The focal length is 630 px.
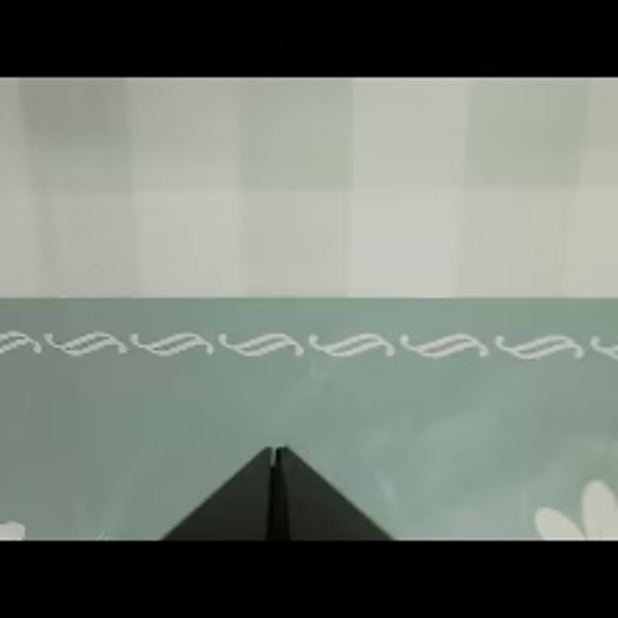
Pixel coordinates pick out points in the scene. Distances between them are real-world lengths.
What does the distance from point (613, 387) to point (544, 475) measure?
0.152ft

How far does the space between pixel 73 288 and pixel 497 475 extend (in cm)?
19.6

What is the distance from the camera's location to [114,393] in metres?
0.27

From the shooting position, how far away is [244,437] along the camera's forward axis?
274mm

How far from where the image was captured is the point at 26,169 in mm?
246

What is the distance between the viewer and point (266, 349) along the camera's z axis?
0.858 ft

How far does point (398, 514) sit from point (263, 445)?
0.222ft

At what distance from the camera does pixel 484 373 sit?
25.8 centimetres

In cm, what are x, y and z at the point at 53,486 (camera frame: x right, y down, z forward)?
(-9.7, 6.5, 28.7)

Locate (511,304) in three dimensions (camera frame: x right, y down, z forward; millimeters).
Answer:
(96, -15, 249)

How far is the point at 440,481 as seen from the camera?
273 millimetres

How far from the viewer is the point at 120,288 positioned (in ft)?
0.85

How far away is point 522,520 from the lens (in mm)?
277

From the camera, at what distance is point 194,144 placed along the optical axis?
9.42 inches

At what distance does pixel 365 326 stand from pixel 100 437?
12.5 centimetres

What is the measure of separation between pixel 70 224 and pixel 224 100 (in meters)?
0.08

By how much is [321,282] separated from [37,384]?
13.0cm

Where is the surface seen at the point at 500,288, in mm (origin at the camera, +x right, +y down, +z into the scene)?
(91, -22, 247)
